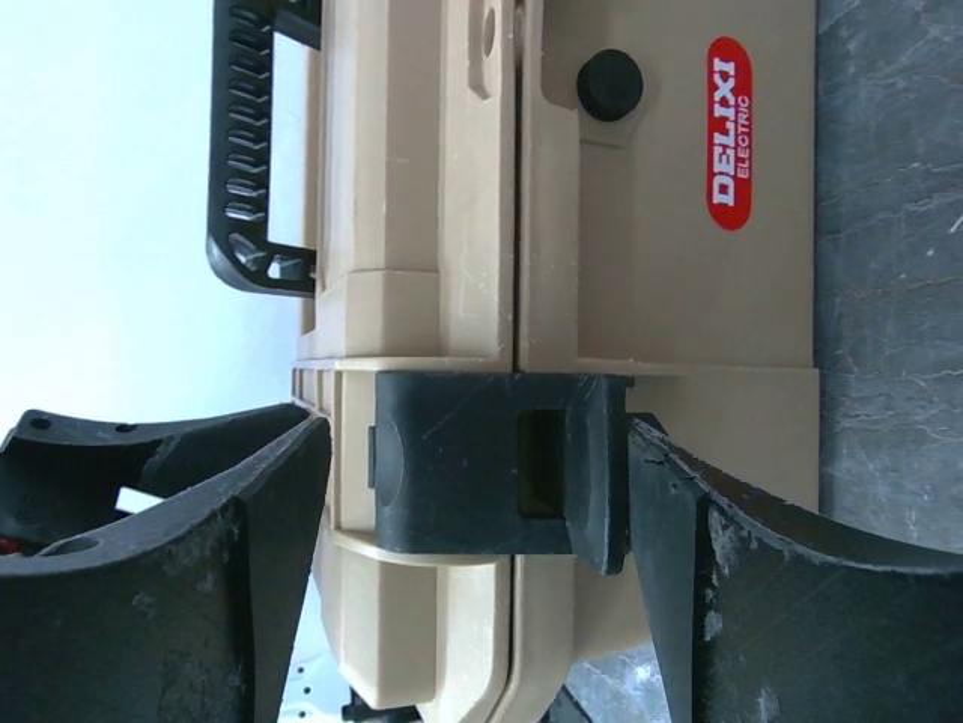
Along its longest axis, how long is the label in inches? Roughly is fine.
Approximately 3 inches.
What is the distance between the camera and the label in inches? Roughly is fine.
Approximately 9 inches.
